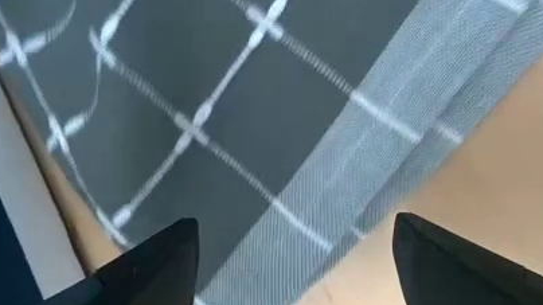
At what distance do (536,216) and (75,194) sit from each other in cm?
15.9

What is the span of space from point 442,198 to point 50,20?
0.489 ft

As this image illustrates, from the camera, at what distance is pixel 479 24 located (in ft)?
0.33

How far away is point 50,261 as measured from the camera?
165mm

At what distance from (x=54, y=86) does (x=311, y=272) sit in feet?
0.39

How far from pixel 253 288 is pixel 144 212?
48 millimetres

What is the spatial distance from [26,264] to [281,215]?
99mm

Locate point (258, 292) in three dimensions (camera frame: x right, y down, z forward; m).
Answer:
(-0.004, 0.047, 0.144)

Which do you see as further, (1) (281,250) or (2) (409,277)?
(1) (281,250)

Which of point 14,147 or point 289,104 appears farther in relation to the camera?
point 14,147

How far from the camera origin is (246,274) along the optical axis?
145 millimetres

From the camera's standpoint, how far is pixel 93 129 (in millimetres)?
160

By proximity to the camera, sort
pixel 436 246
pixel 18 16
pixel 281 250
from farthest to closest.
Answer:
pixel 18 16 > pixel 281 250 > pixel 436 246

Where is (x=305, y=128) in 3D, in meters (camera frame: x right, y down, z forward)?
(0.010, -0.007, 0.127)

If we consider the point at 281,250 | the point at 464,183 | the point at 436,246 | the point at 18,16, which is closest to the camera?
the point at 436,246

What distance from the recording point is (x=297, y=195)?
132 millimetres

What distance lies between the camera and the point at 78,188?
6.74 inches

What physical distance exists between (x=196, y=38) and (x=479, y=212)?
0.309 ft

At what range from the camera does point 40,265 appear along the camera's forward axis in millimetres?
161

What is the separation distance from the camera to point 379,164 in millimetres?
119

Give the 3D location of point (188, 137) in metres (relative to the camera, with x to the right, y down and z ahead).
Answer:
(-0.027, -0.005, 0.144)

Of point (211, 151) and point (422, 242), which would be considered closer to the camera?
point (422, 242)

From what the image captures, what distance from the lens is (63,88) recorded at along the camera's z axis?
164 millimetres
